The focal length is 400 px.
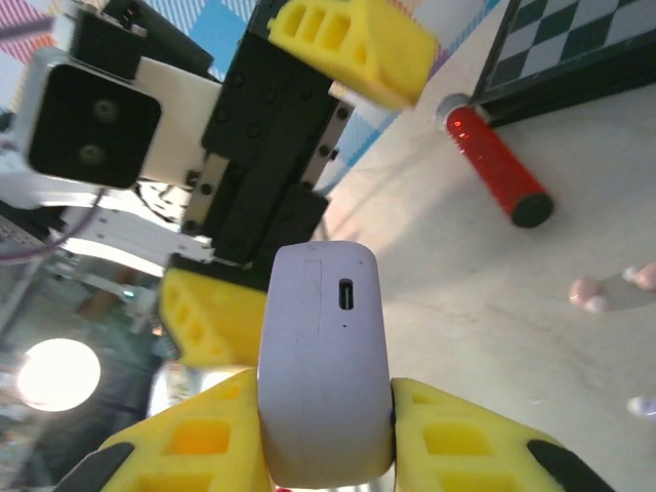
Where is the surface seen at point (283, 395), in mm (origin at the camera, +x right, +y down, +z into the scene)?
(-7, 26, 72)

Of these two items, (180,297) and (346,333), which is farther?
(180,297)

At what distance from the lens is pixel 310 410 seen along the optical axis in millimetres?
70

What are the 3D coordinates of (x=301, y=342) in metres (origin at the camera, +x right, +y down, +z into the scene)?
(-0.004, 0.018, 0.077)

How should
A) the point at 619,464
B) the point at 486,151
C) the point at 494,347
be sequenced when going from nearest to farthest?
1. the point at 619,464
2. the point at 494,347
3. the point at 486,151

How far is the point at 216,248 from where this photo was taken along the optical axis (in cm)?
19.9

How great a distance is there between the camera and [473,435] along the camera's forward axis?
0.065m

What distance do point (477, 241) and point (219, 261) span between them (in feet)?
0.984

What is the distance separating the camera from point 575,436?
0.264 m

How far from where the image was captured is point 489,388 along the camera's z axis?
327mm

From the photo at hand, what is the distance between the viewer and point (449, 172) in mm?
501

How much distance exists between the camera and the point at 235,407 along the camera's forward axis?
0.246 feet

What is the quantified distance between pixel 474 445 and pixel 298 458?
0.092 ft

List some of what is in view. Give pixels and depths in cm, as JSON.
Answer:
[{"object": "lavender charging case", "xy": [326, 370], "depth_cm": 7.3}]

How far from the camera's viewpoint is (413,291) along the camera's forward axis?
0.452 metres

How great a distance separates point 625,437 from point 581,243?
0.145 metres

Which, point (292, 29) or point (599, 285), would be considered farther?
point (599, 285)

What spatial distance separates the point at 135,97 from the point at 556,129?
0.396 m
